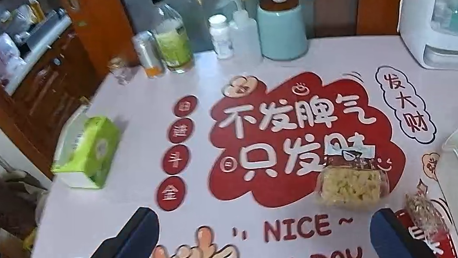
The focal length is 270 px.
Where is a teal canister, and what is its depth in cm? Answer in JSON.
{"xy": [280, 26], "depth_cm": 52.0}
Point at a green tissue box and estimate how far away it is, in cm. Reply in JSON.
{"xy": [86, 151], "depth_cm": 39.7}
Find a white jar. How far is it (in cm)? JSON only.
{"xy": [220, 35], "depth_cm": 56.3}
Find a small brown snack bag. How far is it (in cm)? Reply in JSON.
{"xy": [420, 214], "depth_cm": 30.2}
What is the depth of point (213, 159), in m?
0.437
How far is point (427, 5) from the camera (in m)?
0.409
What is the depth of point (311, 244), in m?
0.329
